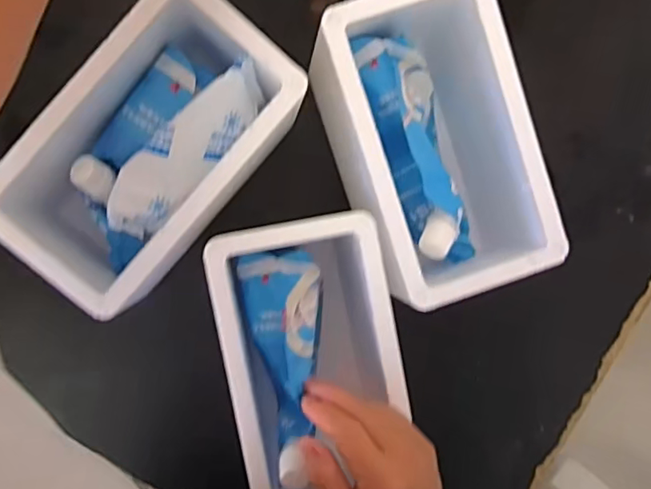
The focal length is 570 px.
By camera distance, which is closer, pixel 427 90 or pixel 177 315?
pixel 427 90

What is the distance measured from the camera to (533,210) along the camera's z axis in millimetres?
433

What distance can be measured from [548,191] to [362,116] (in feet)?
0.48

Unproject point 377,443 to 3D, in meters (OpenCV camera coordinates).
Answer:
(0.034, 0.130, 0.368)

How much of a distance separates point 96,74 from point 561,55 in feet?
1.40

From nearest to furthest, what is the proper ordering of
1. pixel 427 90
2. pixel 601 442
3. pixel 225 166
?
1. pixel 225 166
2. pixel 427 90
3. pixel 601 442

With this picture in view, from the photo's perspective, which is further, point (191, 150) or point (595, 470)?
point (595, 470)

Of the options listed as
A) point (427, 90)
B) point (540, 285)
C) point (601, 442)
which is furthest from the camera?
point (601, 442)

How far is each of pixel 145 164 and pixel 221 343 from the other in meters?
0.14

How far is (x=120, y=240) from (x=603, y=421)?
0.71 metres

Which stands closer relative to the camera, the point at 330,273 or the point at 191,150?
the point at 191,150

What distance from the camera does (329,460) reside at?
37.4cm

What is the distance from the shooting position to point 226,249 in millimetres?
402

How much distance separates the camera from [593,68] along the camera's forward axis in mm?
568

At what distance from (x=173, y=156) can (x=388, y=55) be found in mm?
177

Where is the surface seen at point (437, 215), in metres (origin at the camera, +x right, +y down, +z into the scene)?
(0.086, -0.022, 0.447)

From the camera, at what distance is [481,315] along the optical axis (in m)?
0.59

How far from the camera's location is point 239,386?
0.41 m

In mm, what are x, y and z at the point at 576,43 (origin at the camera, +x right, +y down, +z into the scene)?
(240, -192, 564)

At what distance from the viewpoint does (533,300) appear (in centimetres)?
58.2

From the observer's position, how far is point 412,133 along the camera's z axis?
43.1cm

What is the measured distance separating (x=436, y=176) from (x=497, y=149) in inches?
2.20

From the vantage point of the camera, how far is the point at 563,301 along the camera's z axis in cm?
57.6
